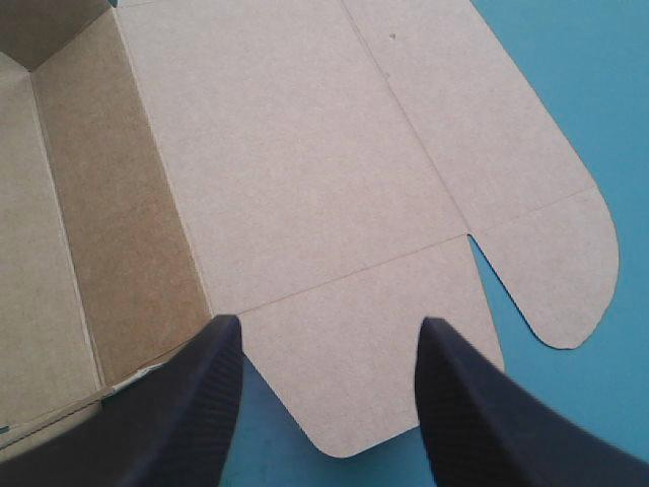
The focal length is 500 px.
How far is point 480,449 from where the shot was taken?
7.9 centimetres

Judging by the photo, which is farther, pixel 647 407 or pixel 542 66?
pixel 542 66

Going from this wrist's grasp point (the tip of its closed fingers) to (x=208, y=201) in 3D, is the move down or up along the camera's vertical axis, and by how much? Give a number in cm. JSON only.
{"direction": "up", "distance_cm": 4.6}

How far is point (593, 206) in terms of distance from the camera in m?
0.356

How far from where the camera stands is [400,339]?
1.020ft

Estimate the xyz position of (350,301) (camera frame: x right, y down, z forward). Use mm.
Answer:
(17, 53, 323)

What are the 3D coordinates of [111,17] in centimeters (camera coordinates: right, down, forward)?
(-17.6, -16.8, 41.9)

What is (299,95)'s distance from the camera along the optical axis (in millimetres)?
407

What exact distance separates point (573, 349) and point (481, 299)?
0.064 m

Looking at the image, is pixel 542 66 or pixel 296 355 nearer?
pixel 296 355

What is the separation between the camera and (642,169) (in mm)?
364

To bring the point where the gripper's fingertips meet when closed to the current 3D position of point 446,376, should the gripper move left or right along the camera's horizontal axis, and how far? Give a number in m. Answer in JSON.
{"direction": "right", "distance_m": 0.022}

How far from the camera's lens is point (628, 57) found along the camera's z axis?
1.315ft

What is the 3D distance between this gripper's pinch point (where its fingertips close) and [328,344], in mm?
189

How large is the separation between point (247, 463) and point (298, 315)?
95mm

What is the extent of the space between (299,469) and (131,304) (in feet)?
0.499

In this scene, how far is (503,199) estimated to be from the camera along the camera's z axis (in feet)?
1.188

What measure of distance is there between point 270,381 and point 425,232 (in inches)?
5.79

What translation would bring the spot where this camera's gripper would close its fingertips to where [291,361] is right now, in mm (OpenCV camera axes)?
(-20, 52, 177)

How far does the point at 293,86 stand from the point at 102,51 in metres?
0.159

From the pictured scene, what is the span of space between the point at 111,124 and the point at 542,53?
34.7 cm

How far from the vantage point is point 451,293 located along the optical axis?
33.0 cm

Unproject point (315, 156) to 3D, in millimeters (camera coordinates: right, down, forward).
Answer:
(-6, -49, 385)

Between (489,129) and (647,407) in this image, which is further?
(489,129)

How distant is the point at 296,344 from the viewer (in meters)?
0.305
